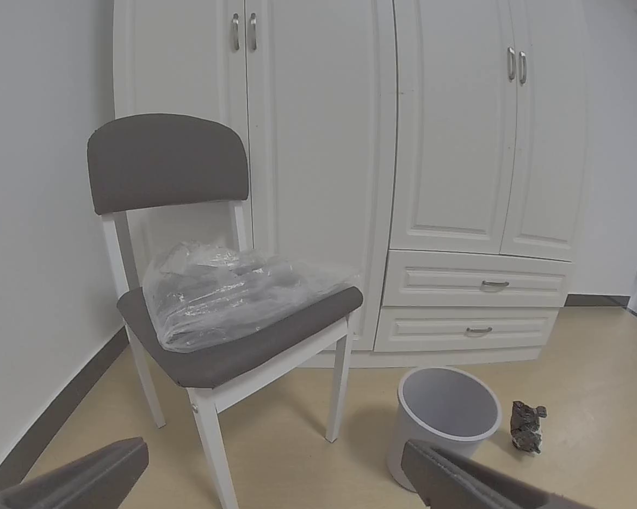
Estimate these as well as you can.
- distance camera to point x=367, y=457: 23.6 inches
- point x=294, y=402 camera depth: 30.5 inches
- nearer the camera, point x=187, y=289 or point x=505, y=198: point x=187, y=289
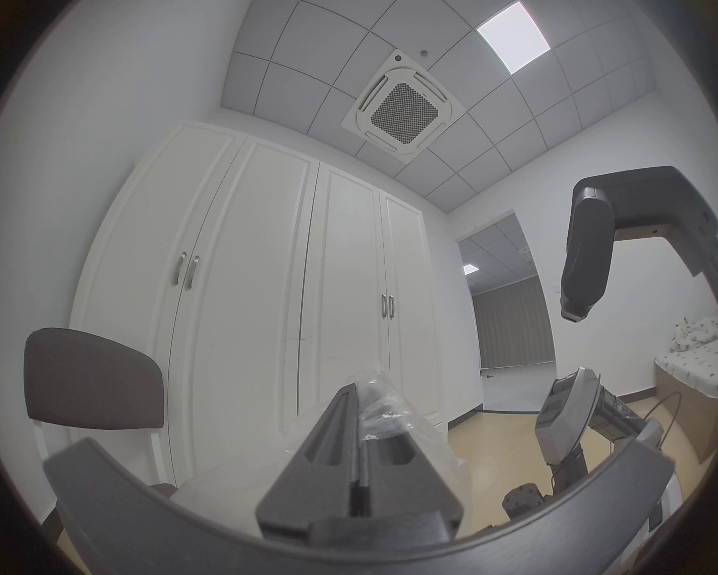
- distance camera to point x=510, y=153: 68.7 inches
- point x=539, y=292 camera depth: 191.1 inches
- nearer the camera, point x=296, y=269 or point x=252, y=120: point x=296, y=269
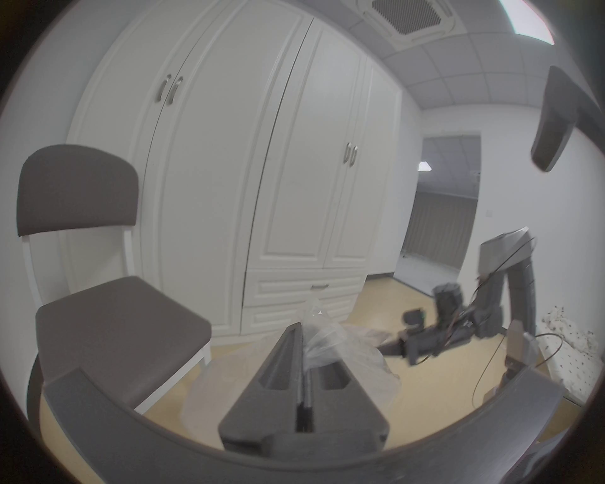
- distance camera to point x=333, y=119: 24.8 inches
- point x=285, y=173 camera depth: 23.8 inches
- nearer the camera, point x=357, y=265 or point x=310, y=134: point x=310, y=134
